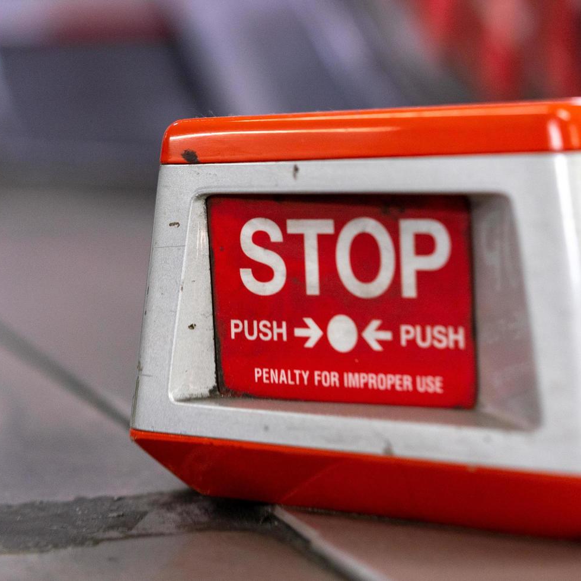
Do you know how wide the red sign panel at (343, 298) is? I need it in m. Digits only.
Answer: 0.084
